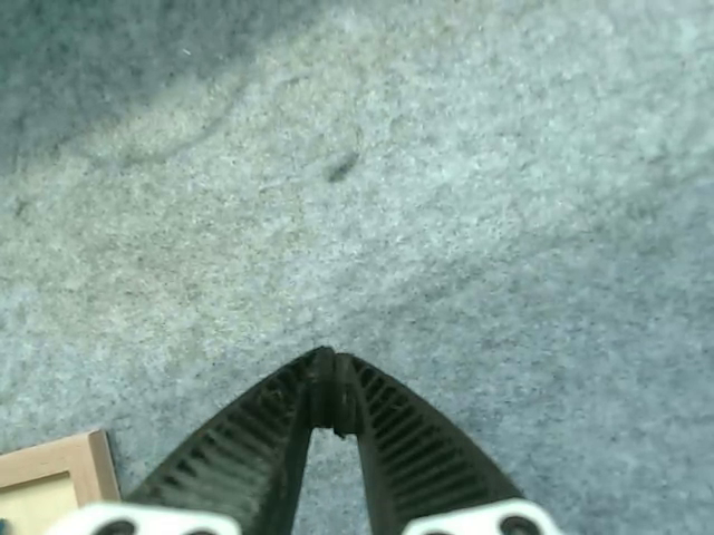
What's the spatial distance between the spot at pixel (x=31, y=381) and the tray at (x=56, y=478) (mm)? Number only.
36
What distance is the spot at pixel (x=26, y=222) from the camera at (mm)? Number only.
188
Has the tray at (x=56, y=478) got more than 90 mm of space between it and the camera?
yes
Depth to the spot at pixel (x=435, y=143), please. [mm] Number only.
168
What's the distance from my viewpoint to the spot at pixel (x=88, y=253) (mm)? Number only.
183
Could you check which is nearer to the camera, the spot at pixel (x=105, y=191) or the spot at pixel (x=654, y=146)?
spot at pixel (x=654, y=146)
